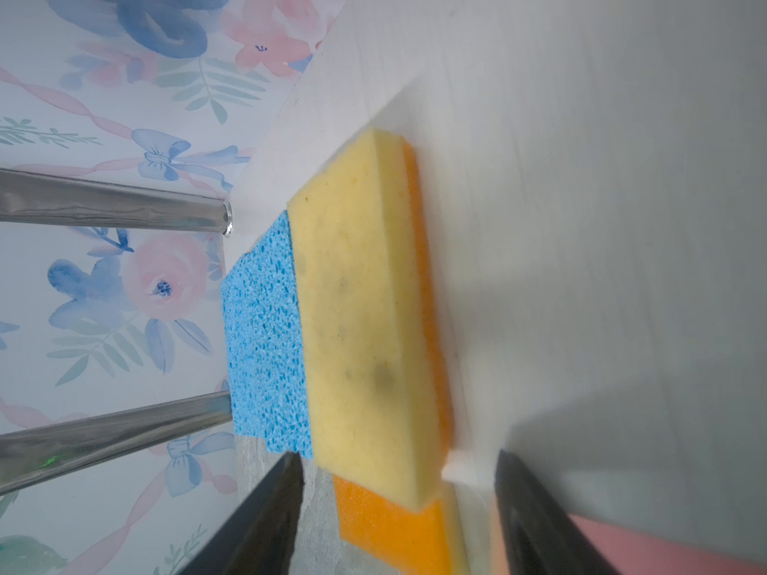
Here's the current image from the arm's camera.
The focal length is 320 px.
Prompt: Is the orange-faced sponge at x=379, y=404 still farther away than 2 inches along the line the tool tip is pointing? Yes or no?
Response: no

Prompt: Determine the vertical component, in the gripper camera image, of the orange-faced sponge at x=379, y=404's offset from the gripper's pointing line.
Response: 0.2 inches up

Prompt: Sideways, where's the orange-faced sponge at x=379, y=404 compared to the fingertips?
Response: 0.2 inches to the left

